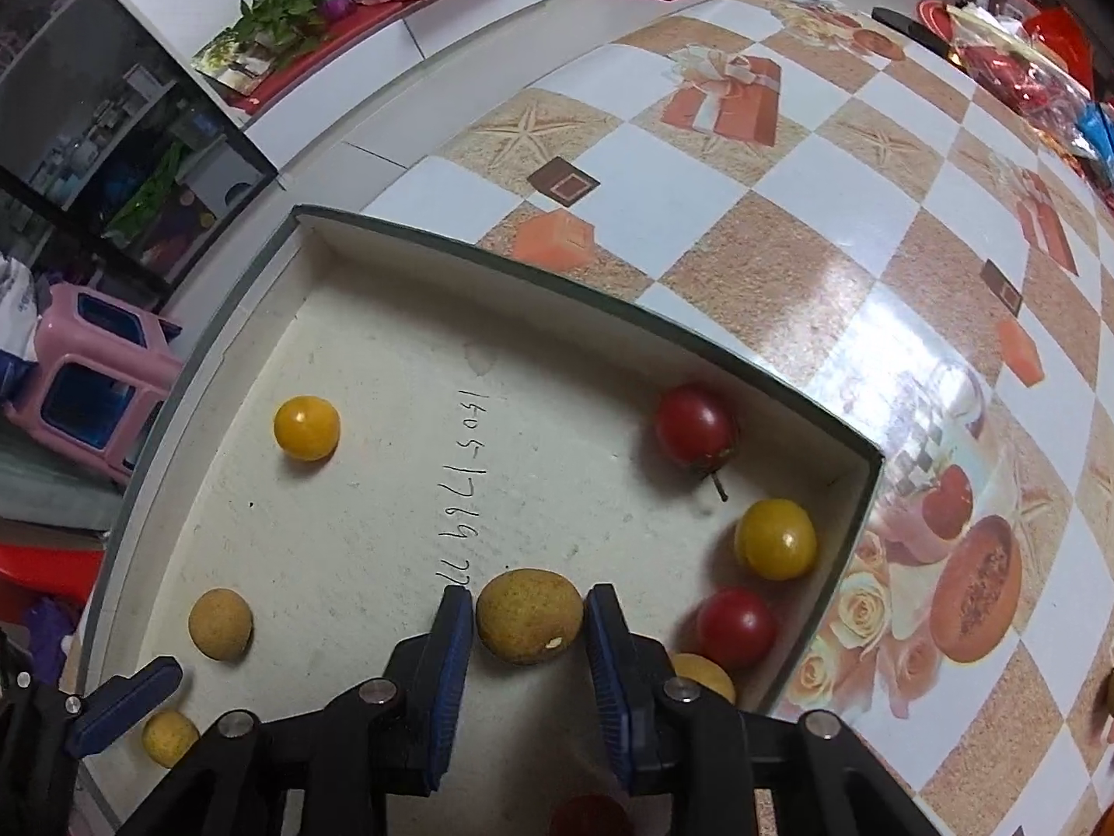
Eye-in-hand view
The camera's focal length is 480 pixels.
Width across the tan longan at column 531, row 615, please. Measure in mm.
25 mm.
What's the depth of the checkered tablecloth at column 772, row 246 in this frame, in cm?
14.3 cm.
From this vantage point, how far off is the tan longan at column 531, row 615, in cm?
10.7 cm.
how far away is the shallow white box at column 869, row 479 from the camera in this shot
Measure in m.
0.093 m.
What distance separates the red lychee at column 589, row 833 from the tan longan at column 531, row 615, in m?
0.063 m.
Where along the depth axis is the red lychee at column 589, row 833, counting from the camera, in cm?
9.9 cm.
